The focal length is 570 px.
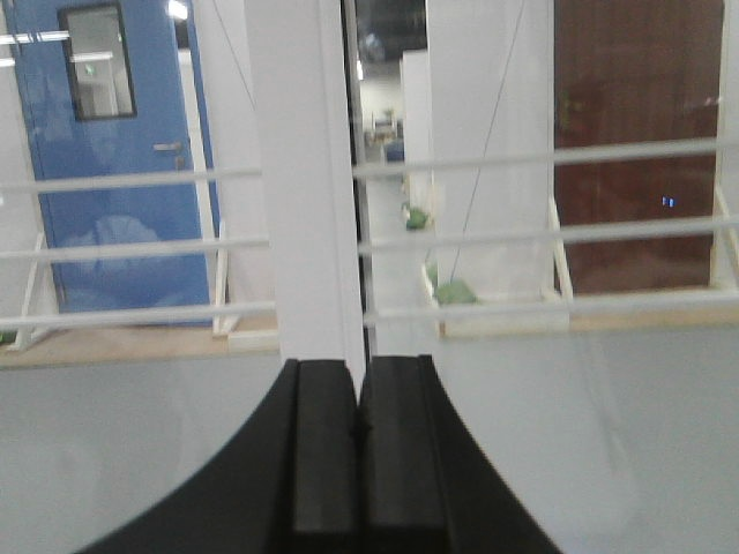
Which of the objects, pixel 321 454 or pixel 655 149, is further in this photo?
pixel 655 149

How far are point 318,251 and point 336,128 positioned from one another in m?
0.112

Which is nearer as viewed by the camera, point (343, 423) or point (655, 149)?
point (343, 423)

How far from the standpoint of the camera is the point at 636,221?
1.674 feet

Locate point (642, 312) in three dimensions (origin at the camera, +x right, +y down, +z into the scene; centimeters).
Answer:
(26.3, 5.6, 53.6)

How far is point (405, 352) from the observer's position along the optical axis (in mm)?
557

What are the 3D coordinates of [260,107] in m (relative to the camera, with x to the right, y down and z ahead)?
(-0.083, -0.121, 0.477)

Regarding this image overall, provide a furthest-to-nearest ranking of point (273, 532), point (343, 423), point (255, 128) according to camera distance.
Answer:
1. point (255, 128)
2. point (343, 423)
3. point (273, 532)

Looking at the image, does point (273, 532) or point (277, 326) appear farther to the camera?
point (277, 326)

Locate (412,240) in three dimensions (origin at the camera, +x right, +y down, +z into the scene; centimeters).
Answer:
(5.1, -1.2, 55.2)

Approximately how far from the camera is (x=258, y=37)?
18.87 inches

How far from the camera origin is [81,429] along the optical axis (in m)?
0.650

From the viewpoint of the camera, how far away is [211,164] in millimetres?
546

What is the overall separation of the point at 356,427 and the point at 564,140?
464 millimetres

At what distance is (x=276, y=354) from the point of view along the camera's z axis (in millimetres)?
593

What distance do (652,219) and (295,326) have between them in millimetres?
335

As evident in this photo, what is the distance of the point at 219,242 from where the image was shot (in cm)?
55.3

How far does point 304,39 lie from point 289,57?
1.9 centimetres

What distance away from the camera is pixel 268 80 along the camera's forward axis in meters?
0.488

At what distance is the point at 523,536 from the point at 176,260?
21.09 inches

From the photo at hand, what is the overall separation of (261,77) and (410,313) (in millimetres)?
256

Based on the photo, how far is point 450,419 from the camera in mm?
93

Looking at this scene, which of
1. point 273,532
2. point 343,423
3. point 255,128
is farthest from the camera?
point 255,128
